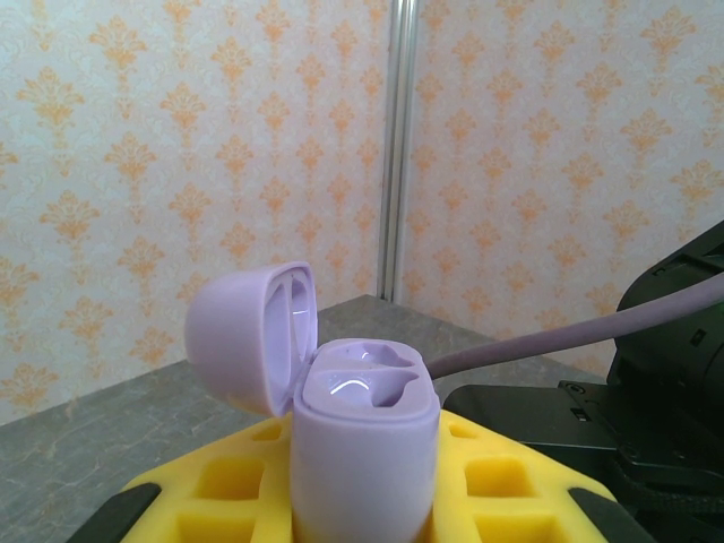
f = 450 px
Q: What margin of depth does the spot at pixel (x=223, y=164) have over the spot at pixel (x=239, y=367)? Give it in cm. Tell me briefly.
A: The gap is 55.6 cm.
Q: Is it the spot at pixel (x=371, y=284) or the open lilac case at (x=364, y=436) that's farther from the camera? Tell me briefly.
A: The spot at pixel (x=371, y=284), I'd say.
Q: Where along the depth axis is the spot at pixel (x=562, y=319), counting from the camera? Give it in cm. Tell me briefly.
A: The camera is 72.7 cm from the spot at pixel (x=562, y=319).
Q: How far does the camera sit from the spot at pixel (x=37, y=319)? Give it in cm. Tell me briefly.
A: The spot at pixel (x=37, y=319) sits about 49.2 cm away.
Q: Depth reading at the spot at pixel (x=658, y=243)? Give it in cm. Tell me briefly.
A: The depth is 61.6 cm.
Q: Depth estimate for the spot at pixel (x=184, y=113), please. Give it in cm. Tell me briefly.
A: That's 56.1 cm.
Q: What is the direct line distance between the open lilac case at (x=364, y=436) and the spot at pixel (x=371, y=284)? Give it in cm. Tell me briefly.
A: It comes to 88.3 cm.
